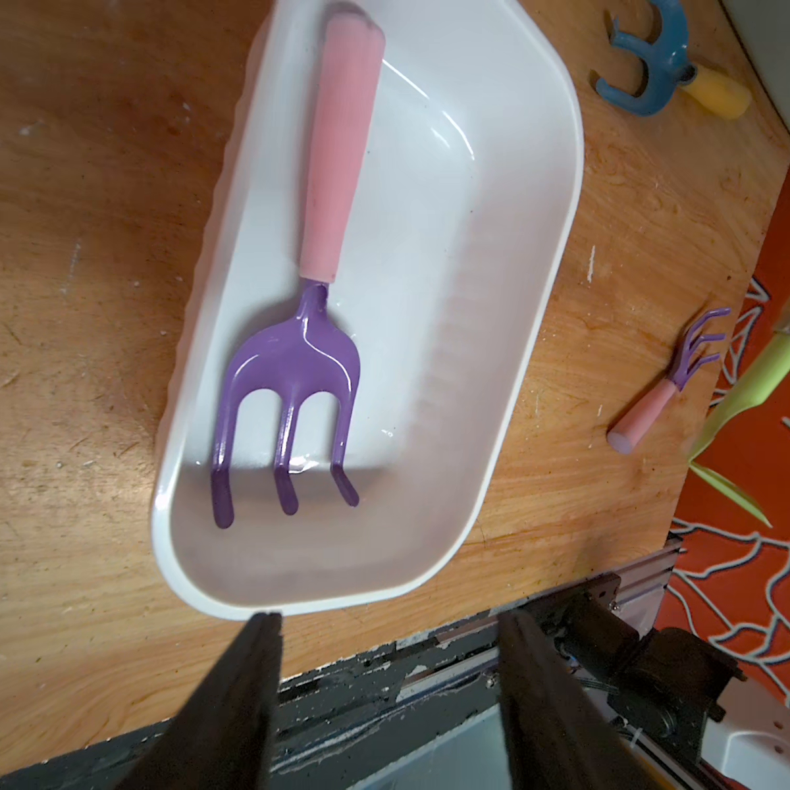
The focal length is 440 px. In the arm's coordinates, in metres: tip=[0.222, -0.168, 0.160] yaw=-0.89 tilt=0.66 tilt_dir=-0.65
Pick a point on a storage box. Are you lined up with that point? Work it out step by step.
Storage box: at (496, 288)
Going straight down, the gripper lands at: (198, 418)
Error right in the picture ≈ 0.154 m
Error up in the picture ≈ 0.047 m
Picture right, in the arm's axes = (cos(yaw), sin(yaw)) = (cos(-0.89), sin(-0.89)) = (0.629, -0.777)
Picture up, in the arm's axes = (-sin(yaw), cos(yaw)) = (0.777, 0.629)
Move = error right × picture right + error up × picture up = 0.154 × (0.629, -0.777) + 0.047 × (0.777, 0.629) = (0.133, -0.090) m
New position = tip + move = (0.222, -0.168) + (0.133, -0.090) = (0.355, -0.258) m
Distance to move = √(0.133² + (-0.090)²) = 0.161 m
Lined up (within 0.02 m)? 0.161 ≥ 0.02, so no
